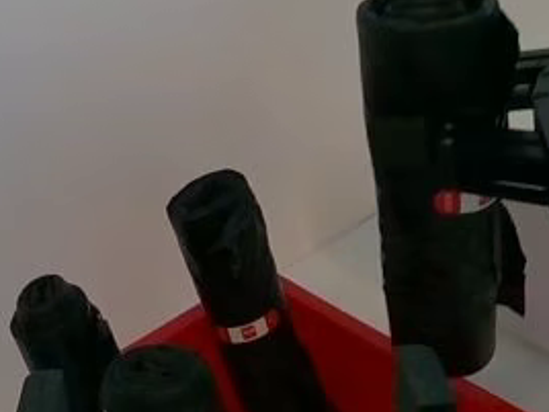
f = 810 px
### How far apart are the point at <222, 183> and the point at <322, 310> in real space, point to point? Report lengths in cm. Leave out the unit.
9.9

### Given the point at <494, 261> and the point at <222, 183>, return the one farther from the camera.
point at <222, 183>

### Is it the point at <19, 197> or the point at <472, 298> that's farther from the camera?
point at <19, 197>

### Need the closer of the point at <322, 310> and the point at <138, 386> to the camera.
point at <138, 386>

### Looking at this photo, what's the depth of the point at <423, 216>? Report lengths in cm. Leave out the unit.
29.0

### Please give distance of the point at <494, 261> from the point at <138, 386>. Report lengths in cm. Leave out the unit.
13.6

